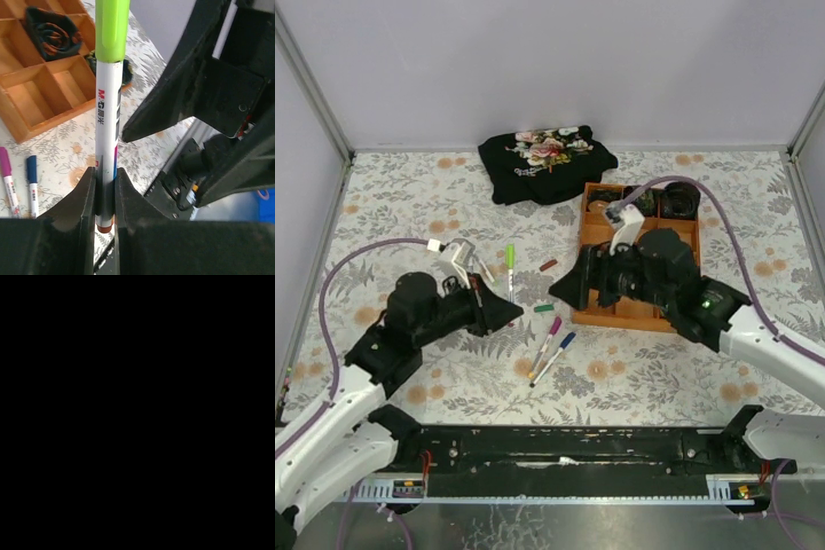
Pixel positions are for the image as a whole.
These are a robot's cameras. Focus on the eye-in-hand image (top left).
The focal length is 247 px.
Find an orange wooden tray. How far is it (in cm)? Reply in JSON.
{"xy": [0, 109], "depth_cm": 35.1}
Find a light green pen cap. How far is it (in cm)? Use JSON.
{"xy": [112, 29], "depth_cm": 8.1}
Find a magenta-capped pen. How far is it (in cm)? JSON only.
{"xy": [6, 175], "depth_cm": 32.8}
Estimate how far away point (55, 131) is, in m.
0.41
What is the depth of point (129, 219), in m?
0.07
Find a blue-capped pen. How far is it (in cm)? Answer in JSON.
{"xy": [33, 182], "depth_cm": 34.8}
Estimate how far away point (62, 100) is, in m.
0.40
